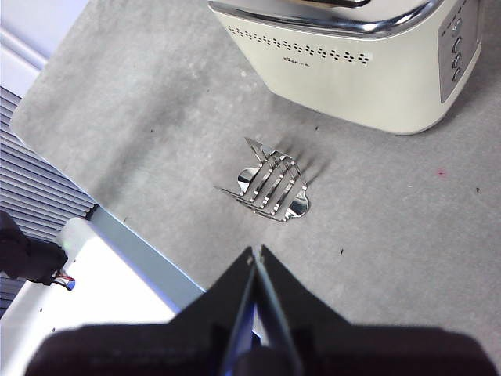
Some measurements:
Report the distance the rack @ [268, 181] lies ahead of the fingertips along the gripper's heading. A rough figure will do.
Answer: 13 in.
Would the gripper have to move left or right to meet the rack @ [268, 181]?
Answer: Right.
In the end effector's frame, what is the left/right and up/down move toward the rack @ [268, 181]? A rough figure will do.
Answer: Right 1 in, down 4 in.
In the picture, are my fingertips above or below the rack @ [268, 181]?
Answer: Below.
